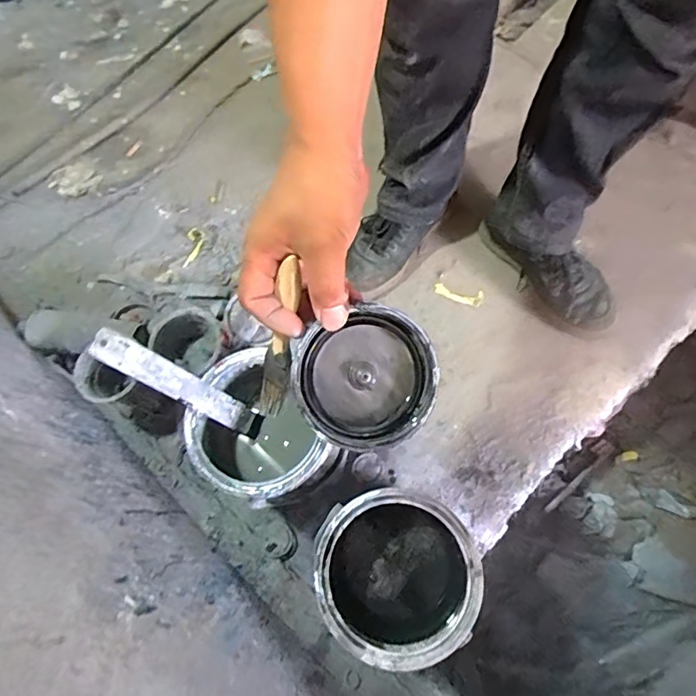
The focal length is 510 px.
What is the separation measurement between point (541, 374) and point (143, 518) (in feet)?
1.876

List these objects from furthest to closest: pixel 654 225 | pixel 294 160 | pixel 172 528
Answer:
pixel 654 225, pixel 172 528, pixel 294 160

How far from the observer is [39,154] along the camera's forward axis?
980 mm

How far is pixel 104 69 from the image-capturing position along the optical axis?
3.469 ft

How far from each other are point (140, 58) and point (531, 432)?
105.7 centimetres

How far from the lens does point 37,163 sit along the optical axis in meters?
0.974

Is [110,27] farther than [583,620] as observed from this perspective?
Yes

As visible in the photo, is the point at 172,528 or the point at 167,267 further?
the point at 167,267

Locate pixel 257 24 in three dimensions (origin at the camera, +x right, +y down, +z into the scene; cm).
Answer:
(-18.4, -65.4, 103.8)

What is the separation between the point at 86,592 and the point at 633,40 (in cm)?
68.0

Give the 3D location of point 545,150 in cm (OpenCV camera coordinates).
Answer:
(24.1, -24.2, 62.9)

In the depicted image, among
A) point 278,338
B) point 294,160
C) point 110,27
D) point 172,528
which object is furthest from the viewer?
point 110,27

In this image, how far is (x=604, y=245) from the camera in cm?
82.5

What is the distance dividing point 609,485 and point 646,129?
23.47 inches

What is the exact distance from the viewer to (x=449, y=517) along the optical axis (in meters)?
0.528

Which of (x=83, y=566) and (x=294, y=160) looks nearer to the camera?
(x=294, y=160)

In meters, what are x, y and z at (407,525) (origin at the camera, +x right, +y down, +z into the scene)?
(0.072, 0.214, 0.620)

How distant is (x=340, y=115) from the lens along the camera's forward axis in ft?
1.003

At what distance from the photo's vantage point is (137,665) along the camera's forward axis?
0.352 m

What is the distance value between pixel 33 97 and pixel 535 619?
1395 millimetres

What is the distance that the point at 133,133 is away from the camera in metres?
0.976

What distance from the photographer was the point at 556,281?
2.391ft

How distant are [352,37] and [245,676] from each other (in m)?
0.515
